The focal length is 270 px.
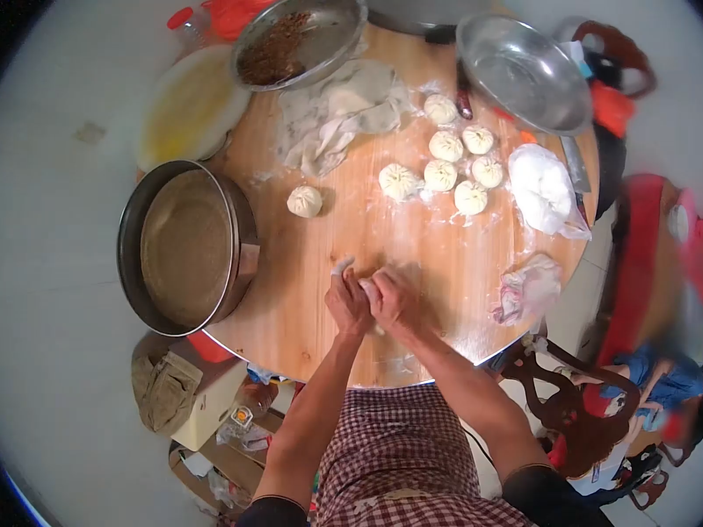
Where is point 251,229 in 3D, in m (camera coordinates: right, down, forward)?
(-0.215, -0.074, 0.551)

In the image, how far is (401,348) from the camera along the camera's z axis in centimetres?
53.9

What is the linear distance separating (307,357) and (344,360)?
0.501 feet

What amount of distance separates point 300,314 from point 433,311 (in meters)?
0.28

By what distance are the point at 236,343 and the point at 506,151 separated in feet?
2.48

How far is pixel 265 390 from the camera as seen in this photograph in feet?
3.61

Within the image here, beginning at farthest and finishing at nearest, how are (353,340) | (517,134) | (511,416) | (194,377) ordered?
(194,377), (517,134), (353,340), (511,416)

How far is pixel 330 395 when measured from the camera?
0.39 metres

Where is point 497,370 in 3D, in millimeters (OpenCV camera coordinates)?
(519, 385, 815)

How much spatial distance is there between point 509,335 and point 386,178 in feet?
1.42

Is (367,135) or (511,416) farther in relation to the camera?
(367,135)

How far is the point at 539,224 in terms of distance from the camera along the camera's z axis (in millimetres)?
479

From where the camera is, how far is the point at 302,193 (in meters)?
0.50

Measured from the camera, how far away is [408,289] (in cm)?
45.6

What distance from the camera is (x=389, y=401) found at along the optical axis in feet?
2.03

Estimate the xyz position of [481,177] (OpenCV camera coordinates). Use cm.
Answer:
(26.4, -17.8, 48.9)

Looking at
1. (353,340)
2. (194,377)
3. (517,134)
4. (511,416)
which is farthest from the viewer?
(194,377)

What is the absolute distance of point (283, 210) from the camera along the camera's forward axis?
21.72 inches

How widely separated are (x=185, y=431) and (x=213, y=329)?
0.57 meters

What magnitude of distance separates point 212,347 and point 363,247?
2.377 ft

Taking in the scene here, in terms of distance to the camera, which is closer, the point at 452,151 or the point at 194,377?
the point at 452,151

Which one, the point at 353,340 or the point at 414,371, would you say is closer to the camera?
the point at 353,340

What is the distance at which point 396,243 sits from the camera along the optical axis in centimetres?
53.7
